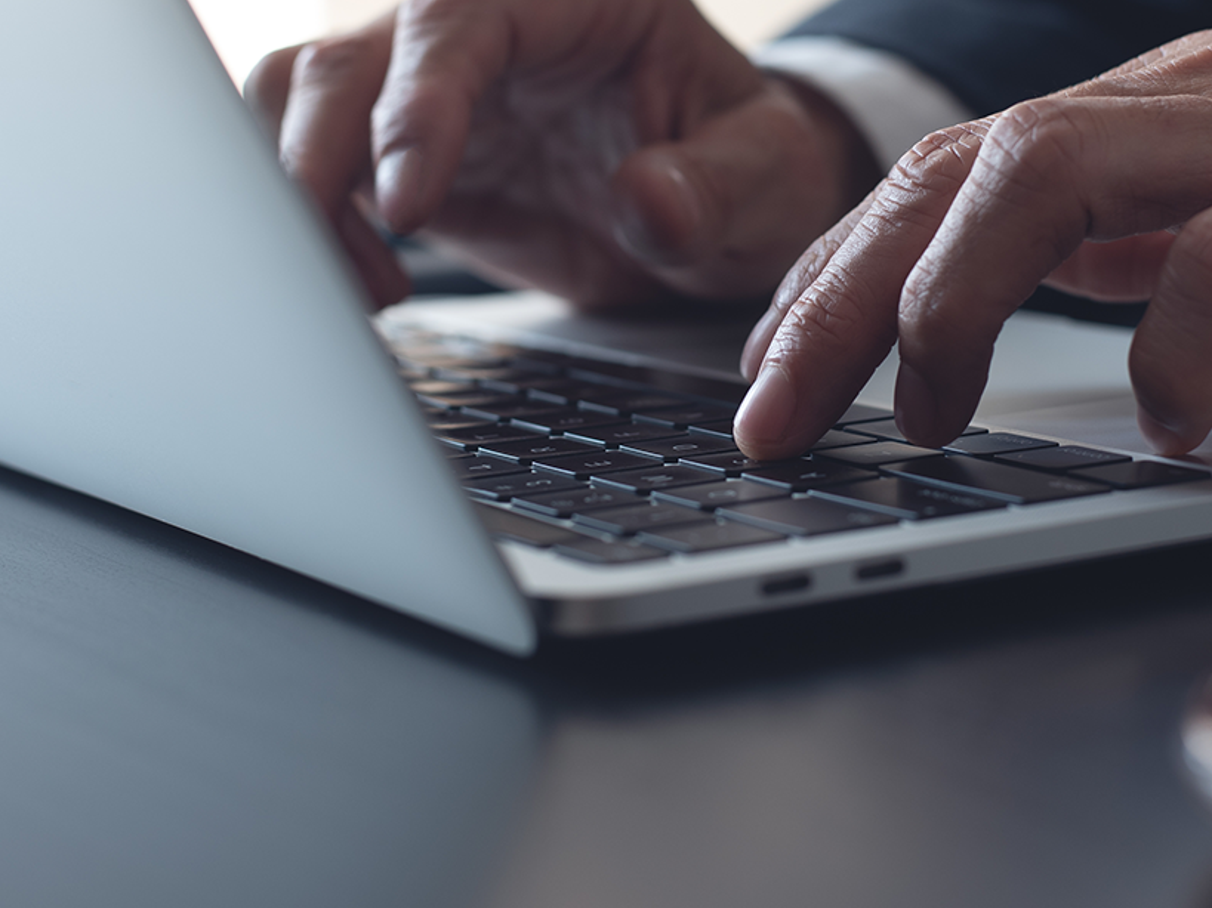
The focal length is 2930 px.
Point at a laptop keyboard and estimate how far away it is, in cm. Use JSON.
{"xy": [696, 472], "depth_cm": 53.3}
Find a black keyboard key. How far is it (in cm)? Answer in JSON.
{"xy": [993, 478], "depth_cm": 51.9}
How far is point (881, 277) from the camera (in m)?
0.56
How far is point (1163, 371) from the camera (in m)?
0.53
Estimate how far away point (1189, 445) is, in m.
0.54
